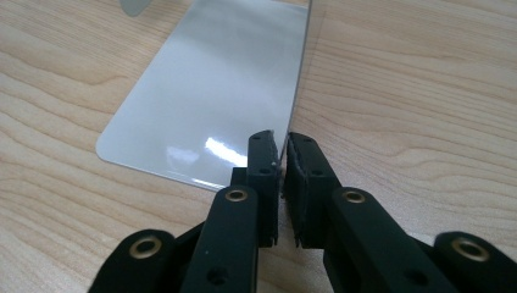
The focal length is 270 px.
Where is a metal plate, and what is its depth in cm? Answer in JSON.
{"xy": [210, 95], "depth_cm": 13.7}
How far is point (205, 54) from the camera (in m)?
0.15
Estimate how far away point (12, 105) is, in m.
0.14
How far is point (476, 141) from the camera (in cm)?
11.9
